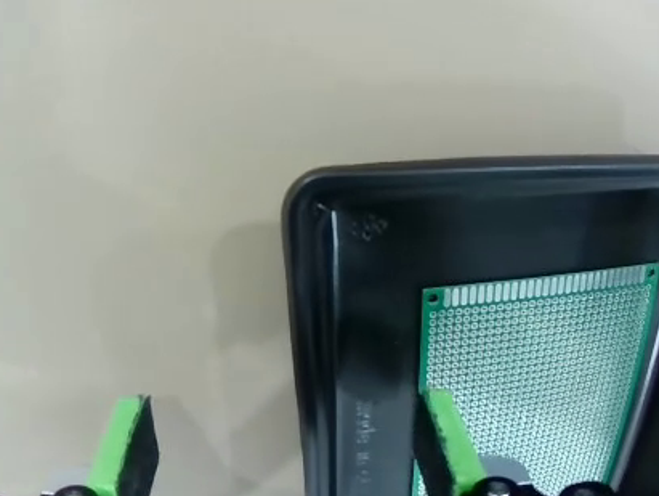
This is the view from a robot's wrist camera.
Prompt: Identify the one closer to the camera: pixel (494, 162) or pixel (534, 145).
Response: pixel (494, 162)

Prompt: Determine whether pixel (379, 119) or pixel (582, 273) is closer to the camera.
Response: It looks like pixel (379, 119) is nearer.

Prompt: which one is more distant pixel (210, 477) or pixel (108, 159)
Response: My answer is pixel (210, 477).

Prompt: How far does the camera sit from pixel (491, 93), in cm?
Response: 14.1 cm, roughly.

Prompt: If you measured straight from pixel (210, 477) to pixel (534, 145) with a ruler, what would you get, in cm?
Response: Roughly 14.0 cm.

